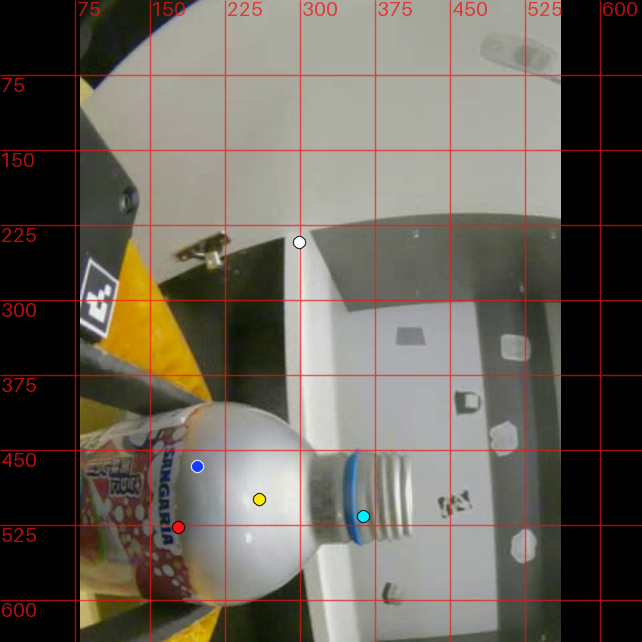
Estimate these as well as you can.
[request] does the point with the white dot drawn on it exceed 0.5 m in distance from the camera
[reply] No.
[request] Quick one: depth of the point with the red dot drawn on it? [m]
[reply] 0.085 m.
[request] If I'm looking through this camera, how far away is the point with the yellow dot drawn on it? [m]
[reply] 0.092 m.
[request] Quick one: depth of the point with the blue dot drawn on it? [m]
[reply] 0.091 m.
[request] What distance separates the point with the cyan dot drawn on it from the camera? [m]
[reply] 0.094 m.
